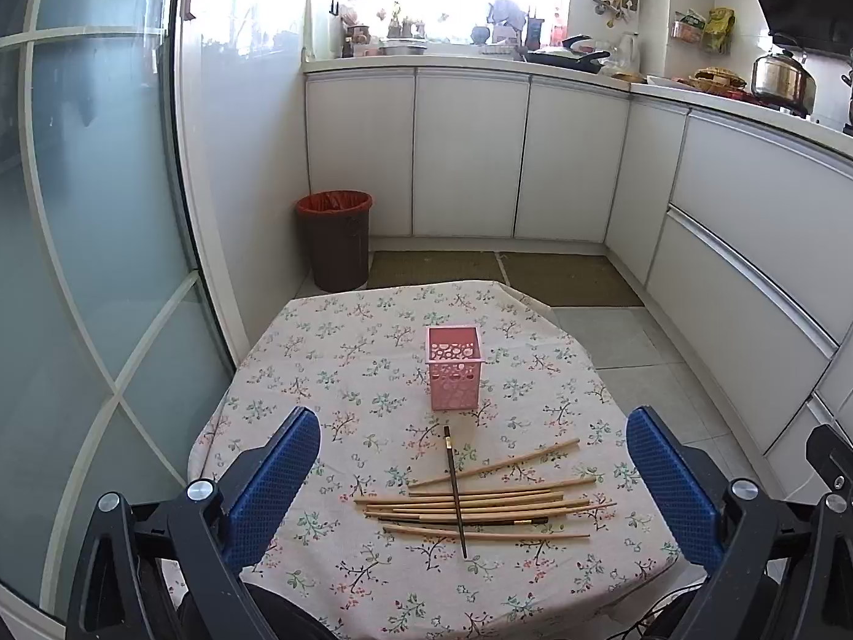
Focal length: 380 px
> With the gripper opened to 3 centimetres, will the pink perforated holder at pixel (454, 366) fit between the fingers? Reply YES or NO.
NO
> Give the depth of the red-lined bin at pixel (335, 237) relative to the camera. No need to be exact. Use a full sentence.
By my estimate, the red-lined bin at pixel (335, 237) is 114 centimetres from the camera.
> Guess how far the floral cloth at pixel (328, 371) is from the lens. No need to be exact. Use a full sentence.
The floral cloth at pixel (328, 371) sits 59 centimetres from the camera.
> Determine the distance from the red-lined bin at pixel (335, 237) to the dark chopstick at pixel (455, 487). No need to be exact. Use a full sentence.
The red-lined bin at pixel (335, 237) and the dark chopstick at pixel (455, 487) sit about 94 centimetres from each other.
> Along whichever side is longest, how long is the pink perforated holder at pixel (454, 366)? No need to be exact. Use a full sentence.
From one end to the other, the pink perforated holder at pixel (454, 366) is roughly 13 centimetres.
